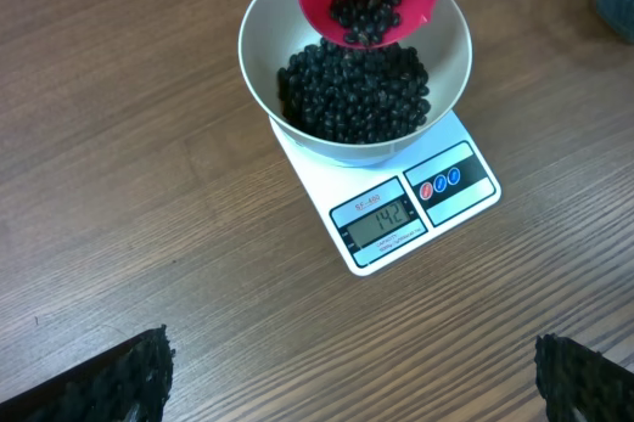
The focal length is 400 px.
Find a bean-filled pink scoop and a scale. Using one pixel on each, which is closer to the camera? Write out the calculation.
Bean-filled pink scoop: pixel (360, 20), depth ≈ 24.9 cm
Scale: pixel (393, 202), depth ≈ 33.6 cm
Comparison: 24.9 < 33.6
Answer: bean-filled pink scoop
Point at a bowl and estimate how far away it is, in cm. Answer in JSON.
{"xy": [278, 31], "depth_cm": 31.6}
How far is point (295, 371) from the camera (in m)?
0.314
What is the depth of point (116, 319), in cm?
31.7
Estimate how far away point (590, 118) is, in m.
0.392
